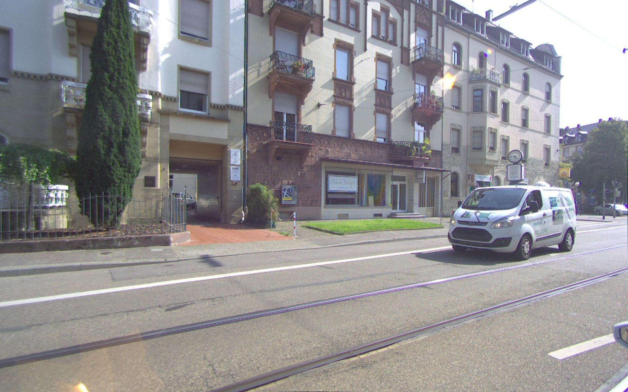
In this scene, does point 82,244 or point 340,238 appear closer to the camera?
point 82,244

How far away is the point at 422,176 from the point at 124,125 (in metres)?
19.6

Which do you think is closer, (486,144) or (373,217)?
(373,217)

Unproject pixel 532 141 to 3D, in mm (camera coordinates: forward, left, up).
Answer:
(34369, -23037, 5824)

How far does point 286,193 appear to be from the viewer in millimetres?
18090

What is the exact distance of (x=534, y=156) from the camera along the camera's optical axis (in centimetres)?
3473

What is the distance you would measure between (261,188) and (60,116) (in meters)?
8.36

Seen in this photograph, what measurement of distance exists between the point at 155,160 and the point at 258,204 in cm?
496

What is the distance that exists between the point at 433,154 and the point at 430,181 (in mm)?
2091

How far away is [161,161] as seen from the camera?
48.4 ft

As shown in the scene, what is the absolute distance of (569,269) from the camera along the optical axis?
705 cm

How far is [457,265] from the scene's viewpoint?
7319mm

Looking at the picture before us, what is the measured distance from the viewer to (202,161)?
1852cm

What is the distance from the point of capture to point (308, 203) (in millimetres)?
19255

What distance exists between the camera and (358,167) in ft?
69.7

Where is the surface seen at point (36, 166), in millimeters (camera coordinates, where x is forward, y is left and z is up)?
(8463, 7359, 814)

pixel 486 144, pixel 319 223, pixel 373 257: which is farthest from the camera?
pixel 486 144

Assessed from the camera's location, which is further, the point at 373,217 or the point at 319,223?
the point at 373,217

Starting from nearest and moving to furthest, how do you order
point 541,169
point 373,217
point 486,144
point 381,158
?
point 373,217 < point 381,158 < point 486,144 < point 541,169

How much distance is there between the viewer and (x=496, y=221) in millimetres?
8684

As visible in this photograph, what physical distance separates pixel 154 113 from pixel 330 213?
10.9 meters

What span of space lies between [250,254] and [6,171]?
21.2ft

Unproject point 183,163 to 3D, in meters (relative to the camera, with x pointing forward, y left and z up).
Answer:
(19.74, 8.11, 2.05)
